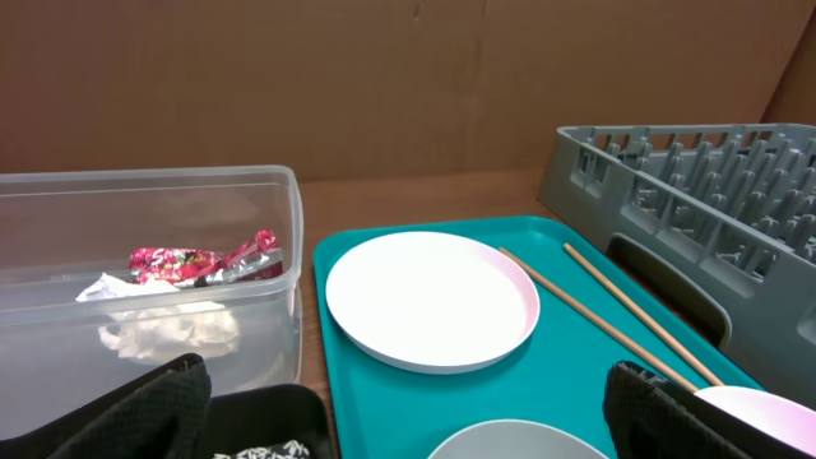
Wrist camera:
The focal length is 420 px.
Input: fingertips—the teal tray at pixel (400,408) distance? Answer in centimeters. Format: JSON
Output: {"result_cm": 20.6}
